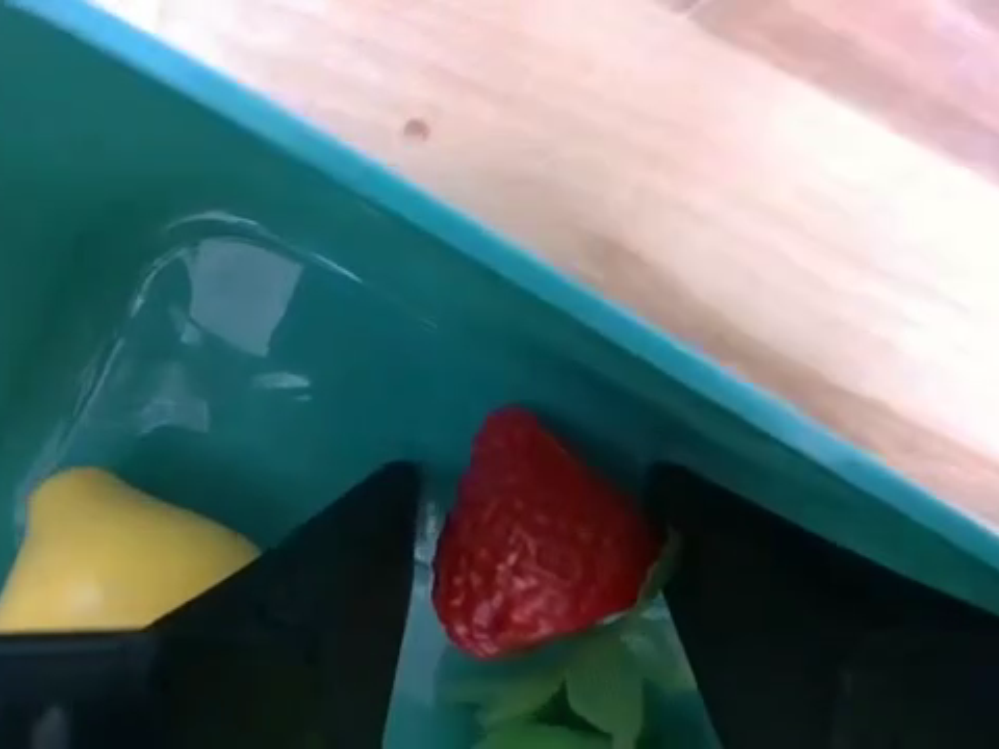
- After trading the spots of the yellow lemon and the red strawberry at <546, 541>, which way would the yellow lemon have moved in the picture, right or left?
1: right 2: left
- 1
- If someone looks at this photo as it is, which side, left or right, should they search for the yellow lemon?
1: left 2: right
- 1
